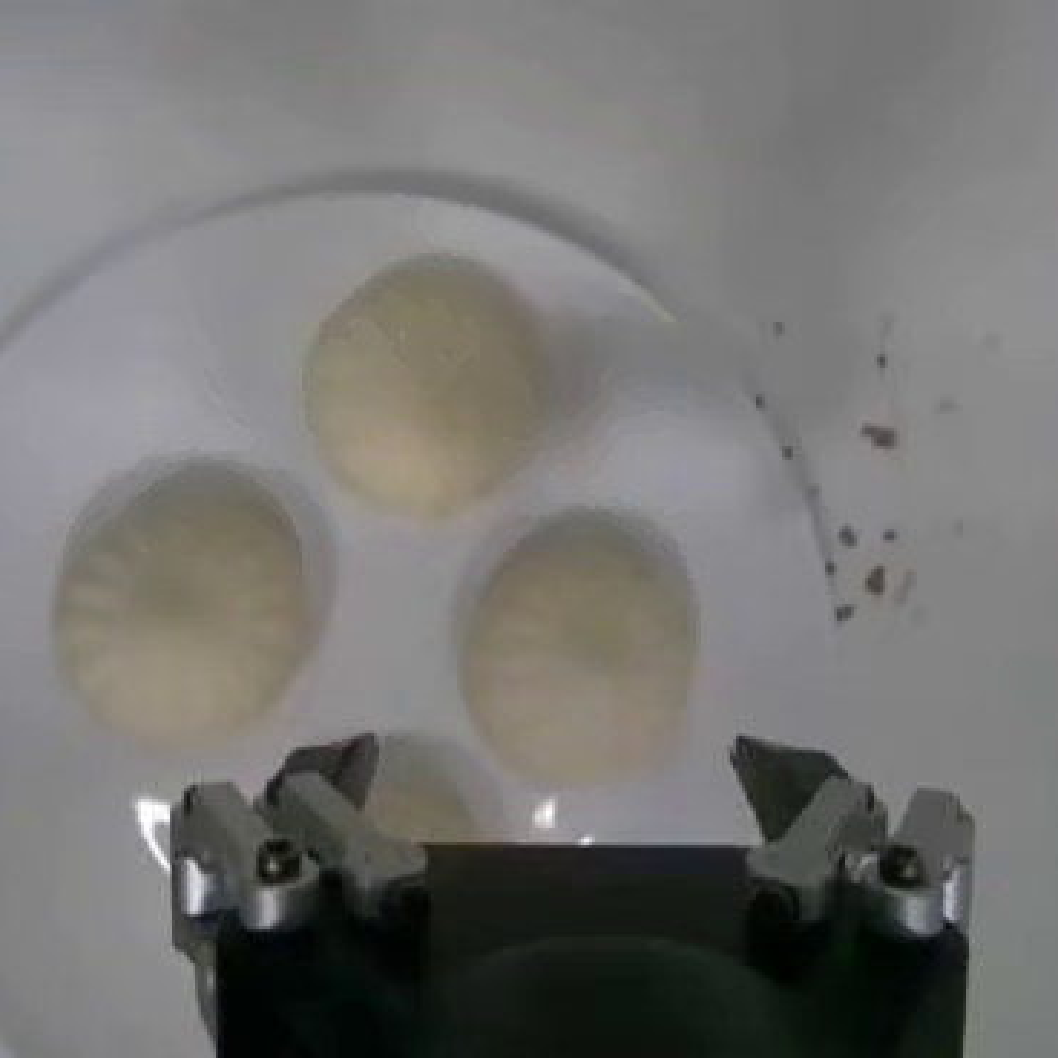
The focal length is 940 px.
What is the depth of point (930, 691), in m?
0.344
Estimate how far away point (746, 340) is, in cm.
34.3
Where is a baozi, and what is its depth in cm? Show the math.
Position in the image: (579, 639)
Opposite edges: (577, 513), (577, 786)
Span in the image = 786 - 513 = 273 px
Actual span ≈ 9.5 cm
Depth = focal length × actual span / span in the image = 940 × 9.5 / 273 = 32.7 cm
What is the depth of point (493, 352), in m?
0.321
